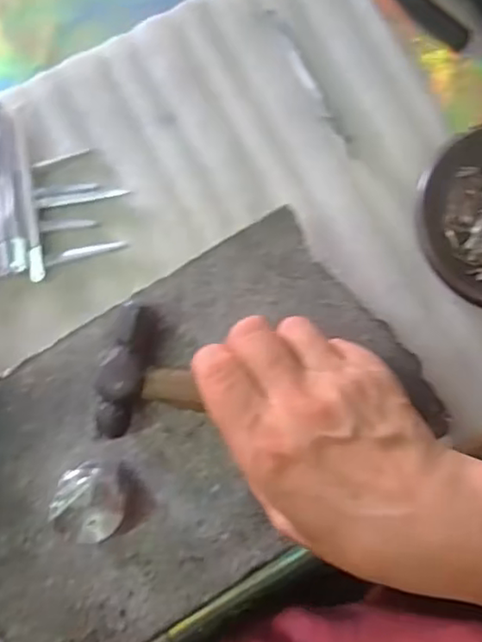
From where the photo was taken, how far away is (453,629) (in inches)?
9.70

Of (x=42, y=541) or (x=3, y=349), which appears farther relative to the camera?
(x=3, y=349)

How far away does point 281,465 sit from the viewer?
25.0 centimetres

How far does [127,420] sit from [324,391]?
4.16 inches

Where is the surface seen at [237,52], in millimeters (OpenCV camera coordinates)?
(-2, -168, 374)

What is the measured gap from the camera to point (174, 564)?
32.2 cm

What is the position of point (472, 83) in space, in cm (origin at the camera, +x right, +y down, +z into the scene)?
(14.6, -15.1, 36.4)

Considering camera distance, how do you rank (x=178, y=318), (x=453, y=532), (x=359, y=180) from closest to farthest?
1. (x=453, y=532)
2. (x=178, y=318)
3. (x=359, y=180)

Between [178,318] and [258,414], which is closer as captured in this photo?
[258,414]

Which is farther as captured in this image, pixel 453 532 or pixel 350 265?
pixel 350 265

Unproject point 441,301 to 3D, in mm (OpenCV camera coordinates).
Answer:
(123, -12, 362)

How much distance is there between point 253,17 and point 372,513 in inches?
11.74

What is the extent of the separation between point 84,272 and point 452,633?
0.878ft

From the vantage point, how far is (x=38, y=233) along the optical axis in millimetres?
375

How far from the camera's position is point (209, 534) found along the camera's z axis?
0.321 meters

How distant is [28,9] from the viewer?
0.383 m

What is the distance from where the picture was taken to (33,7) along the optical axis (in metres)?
0.383

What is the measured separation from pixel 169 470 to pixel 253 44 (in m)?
0.257

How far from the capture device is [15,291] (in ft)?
1.243

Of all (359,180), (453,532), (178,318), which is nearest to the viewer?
(453,532)

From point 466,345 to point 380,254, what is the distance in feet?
0.248

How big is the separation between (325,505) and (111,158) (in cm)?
24.3

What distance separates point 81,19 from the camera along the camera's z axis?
1.258ft
